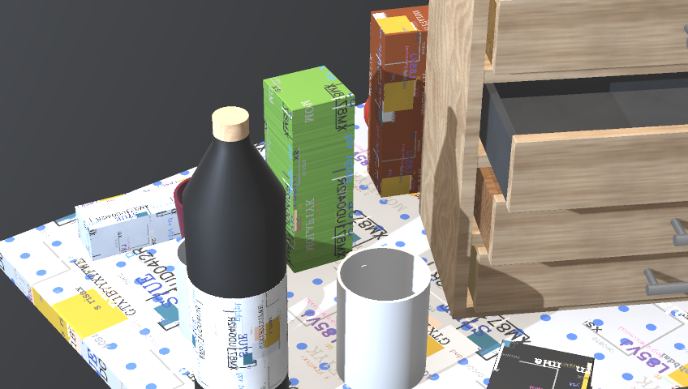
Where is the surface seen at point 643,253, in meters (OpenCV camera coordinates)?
(0.287, 0.056, 1.318)

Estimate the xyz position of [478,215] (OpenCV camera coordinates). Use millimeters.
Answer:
(132, 20, 1353)

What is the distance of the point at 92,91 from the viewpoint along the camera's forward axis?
1.612m

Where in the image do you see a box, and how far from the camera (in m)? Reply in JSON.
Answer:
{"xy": [312, 162], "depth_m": 1.398}

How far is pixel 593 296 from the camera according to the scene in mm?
1397

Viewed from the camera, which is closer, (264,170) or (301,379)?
(264,170)

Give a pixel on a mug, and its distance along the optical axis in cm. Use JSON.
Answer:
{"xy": [382, 327], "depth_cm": 126.0}

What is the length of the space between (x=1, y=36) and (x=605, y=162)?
2.262ft

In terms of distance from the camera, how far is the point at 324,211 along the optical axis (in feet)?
4.725

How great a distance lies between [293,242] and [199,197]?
0.311 metres

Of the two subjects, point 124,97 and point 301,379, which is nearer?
point 301,379

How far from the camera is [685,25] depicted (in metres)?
1.233

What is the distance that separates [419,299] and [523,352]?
0.227 metres

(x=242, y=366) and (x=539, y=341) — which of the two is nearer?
(x=242, y=366)

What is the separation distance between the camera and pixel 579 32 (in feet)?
4.013

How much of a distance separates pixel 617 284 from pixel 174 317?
449 mm

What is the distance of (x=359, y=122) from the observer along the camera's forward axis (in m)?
1.726

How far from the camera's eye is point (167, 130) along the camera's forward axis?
170.9cm

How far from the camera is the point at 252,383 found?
1.236 m
